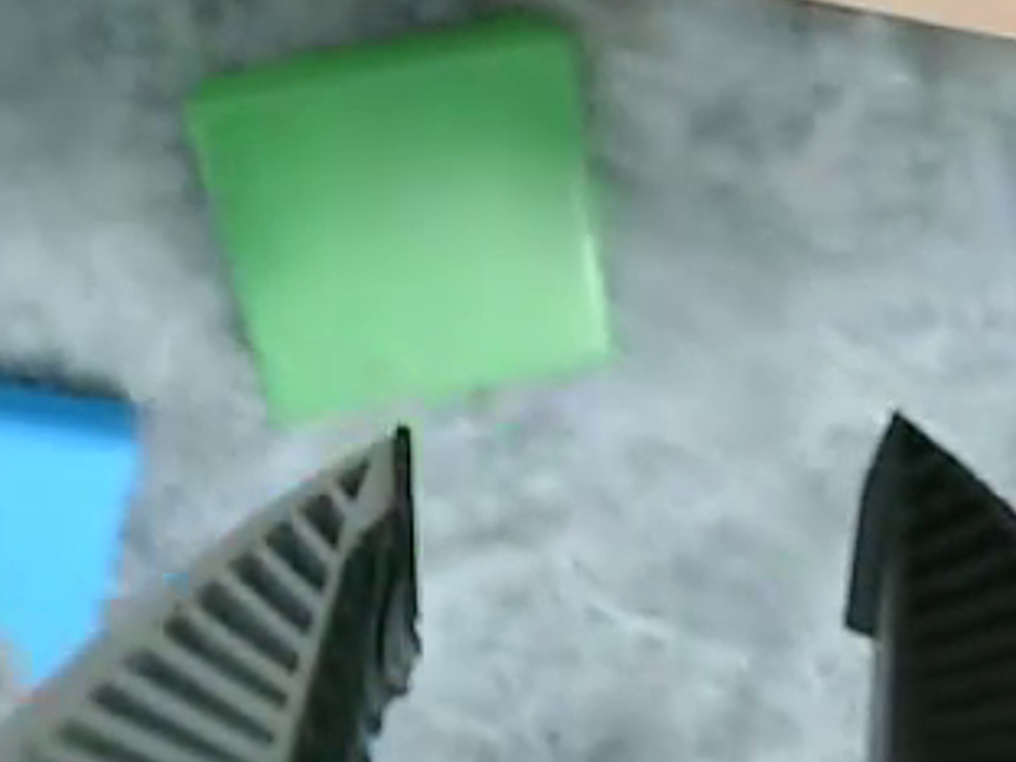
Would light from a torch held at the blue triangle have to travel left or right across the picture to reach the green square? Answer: right
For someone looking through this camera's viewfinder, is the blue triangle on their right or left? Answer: left
